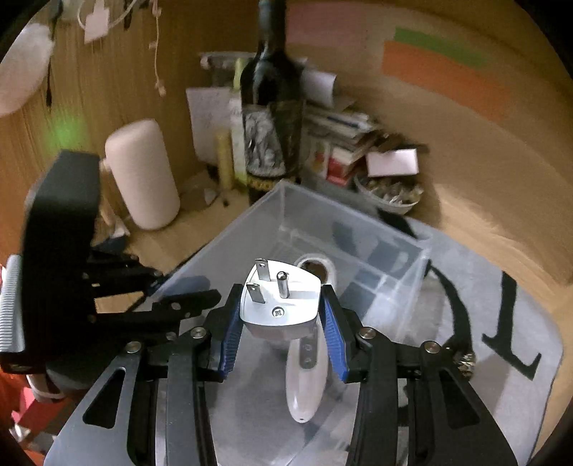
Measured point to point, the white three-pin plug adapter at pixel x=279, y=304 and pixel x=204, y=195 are 30 centimetres apart.
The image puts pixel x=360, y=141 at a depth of 26 centimetres.
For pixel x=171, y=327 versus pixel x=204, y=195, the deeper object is pixel x=204, y=195.
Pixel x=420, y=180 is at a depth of 31 centimetres.
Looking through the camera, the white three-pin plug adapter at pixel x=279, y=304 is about 10 centimetres away.
